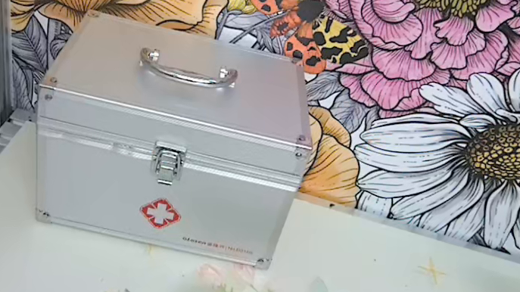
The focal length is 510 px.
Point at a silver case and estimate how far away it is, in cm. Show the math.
Pixel: (116, 114)
Endpoints: (38, 109), (306, 168)
Size in the image = √((306 − 38)² + (168 − 109)²) = 274 px
Physical size ≈ 24.9 cm
Distance = focal length × physical size ÷ size in the image = 510 × 24.9 ÷ 274 = 46.3 cm
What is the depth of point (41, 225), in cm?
53.2
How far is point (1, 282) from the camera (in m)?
0.474
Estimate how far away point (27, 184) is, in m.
0.569
